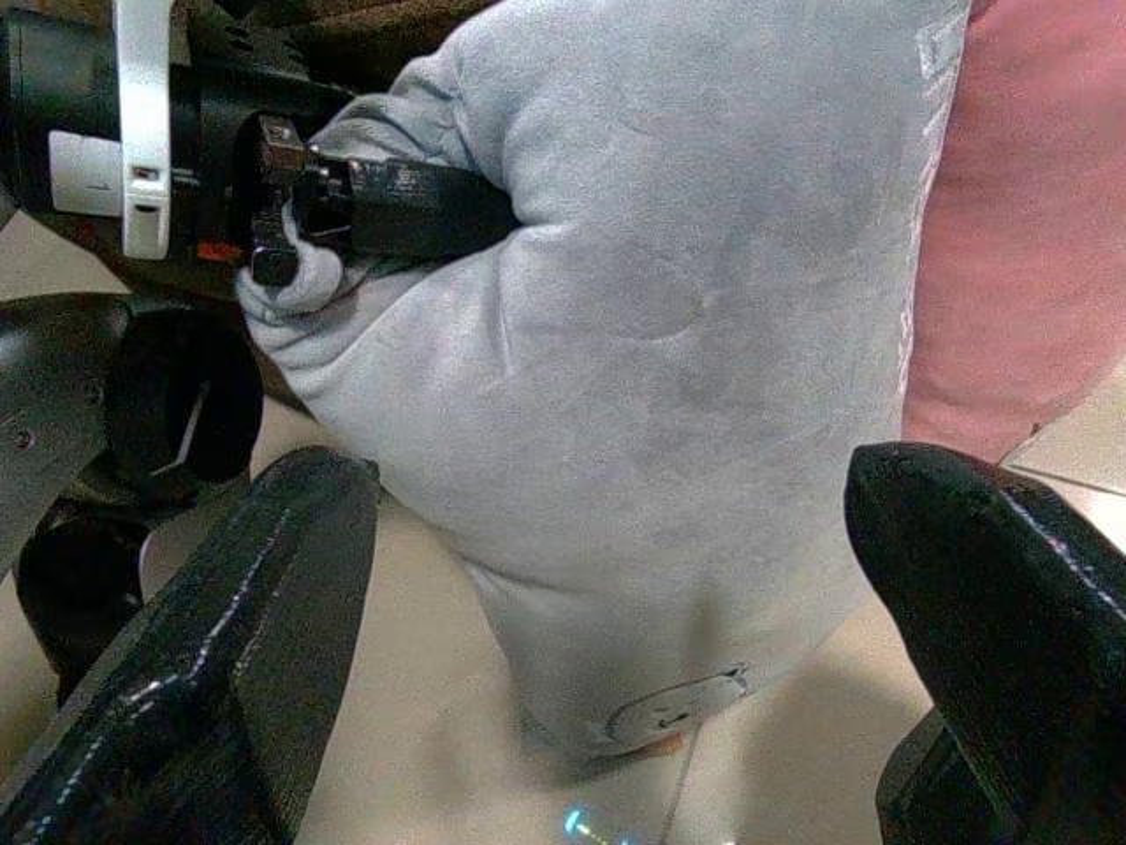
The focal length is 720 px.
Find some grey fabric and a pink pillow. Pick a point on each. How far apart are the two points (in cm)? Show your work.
Grey fabric: at (623, 400), depth ≈ 21.9 cm
Pink pillow: at (1023, 273), depth ≈ 29.7 cm
Offset across the image ≈ 18.1 cm
Depth offset = 29.7 - 21.9 = 7.8 cm
Total distance = sqrt(offset across the image^2 + depth offset^2) = sqrt(18.1^2 + 7.8^2) = 19.7 cm
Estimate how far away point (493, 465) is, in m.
0.23
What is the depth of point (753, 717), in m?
0.45
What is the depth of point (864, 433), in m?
0.27
